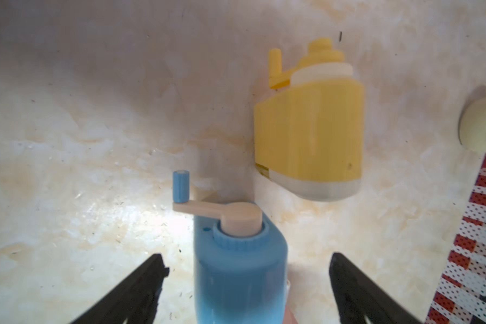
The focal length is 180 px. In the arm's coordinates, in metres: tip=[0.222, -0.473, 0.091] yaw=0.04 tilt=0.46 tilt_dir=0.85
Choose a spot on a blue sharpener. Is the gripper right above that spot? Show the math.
Blue sharpener: at (240, 269)
Spot straight below the gripper: (245, 263)
Gap right in the image ≈ -0.005 m
Gap up in the image ≈ 0.002 m
Image right, in the arm's axes = (cos(yaw), sin(yaw)) = (cos(0.04), sin(0.04)) = (0.999, 0.040)
Image up, in the arm's axes = (-sin(yaw), cos(yaw)) = (-0.040, 0.999)
Move = gap right × image right + gap up × image up = -0.005 × (0.999, 0.040) + 0.002 × (-0.040, 0.999) = (-0.005, 0.002) m
New position = tip + move = (0.222, -0.473) + (-0.005, 0.002) = (0.217, -0.471) m
Length of the move = √((-0.005)² + 0.002²) = 0.005 m
Lined up (within 0.02 m)? 0.005 < 0.02, so yes
